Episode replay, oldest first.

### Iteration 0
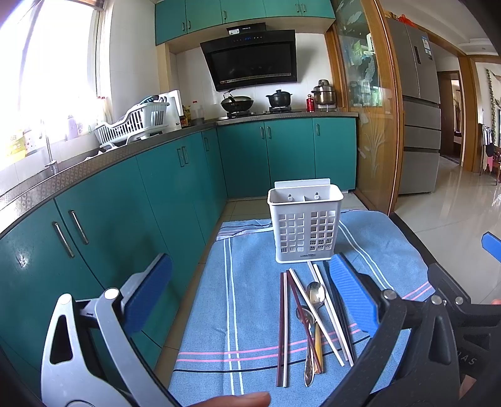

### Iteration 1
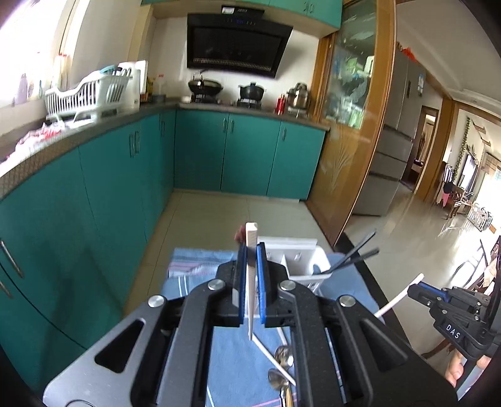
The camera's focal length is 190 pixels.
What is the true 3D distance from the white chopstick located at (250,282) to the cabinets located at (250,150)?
1.53 meters.

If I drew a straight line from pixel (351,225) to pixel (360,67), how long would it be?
1.44 meters.

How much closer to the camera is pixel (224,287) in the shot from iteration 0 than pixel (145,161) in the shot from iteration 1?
0.54 meters.

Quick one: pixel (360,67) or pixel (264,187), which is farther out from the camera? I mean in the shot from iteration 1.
Pixel (264,187).

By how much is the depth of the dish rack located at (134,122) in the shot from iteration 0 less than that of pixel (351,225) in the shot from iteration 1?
0.93 meters.

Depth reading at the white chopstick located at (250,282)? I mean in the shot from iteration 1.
0.12 meters.

